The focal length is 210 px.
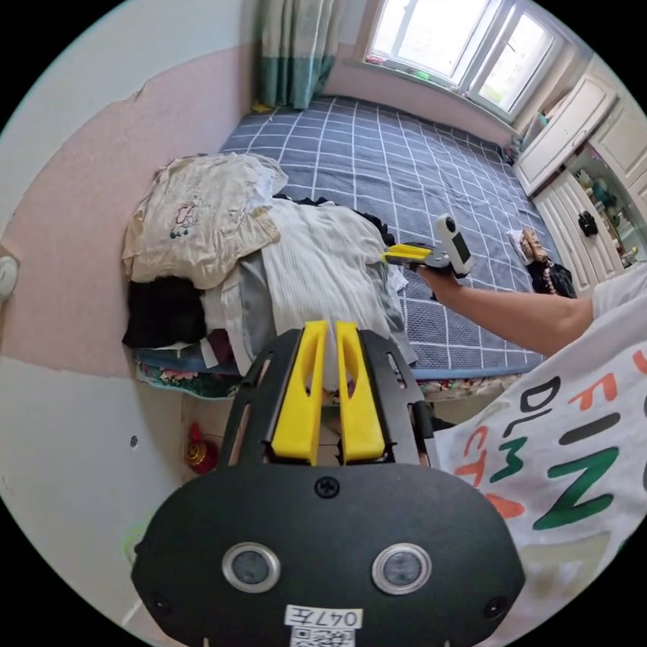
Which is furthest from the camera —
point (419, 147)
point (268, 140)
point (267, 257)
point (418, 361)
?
point (419, 147)

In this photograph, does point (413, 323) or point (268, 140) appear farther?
point (268, 140)

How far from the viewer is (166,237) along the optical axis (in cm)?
49.6

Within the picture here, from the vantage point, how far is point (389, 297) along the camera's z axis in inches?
28.21

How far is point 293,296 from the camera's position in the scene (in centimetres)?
47.6

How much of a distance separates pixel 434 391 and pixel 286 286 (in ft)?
2.046

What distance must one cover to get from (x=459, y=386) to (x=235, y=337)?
0.801 metres

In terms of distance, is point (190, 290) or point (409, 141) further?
point (409, 141)

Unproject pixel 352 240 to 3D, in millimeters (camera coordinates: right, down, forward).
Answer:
(81, -236, 576)

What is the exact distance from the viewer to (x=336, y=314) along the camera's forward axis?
0.496m

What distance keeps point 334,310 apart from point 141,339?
1.976 ft

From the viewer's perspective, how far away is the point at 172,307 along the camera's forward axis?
534mm

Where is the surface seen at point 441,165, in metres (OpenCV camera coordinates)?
(0.794, -1.079, 1.073)

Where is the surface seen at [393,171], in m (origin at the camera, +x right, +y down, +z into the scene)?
(0.382, -0.841, 0.962)

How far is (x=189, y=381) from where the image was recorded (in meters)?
0.586

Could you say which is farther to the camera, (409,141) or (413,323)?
(409,141)

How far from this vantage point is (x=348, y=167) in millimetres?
922

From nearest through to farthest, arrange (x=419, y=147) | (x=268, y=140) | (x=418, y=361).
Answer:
(x=418, y=361)
(x=268, y=140)
(x=419, y=147)

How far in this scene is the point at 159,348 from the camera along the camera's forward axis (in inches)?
21.44

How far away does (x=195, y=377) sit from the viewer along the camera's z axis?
1.925 feet

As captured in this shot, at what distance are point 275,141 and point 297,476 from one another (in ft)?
4.659

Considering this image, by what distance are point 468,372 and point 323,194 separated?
37.86 inches

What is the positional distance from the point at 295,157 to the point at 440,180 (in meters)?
0.869
